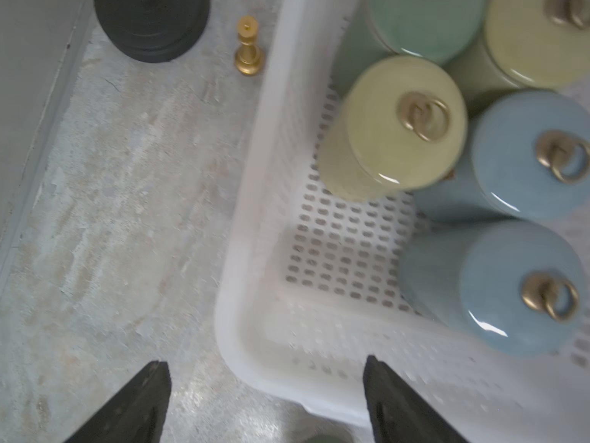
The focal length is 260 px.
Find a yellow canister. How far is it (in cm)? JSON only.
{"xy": [393, 142], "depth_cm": 15.8}
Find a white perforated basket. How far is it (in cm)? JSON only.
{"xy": [312, 309], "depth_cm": 24.1}
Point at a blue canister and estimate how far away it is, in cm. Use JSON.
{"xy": [528, 169], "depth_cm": 15.8}
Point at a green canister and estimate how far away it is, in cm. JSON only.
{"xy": [416, 19], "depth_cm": 16.3}
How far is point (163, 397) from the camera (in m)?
0.095
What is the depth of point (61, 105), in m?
0.254
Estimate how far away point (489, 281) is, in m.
0.154
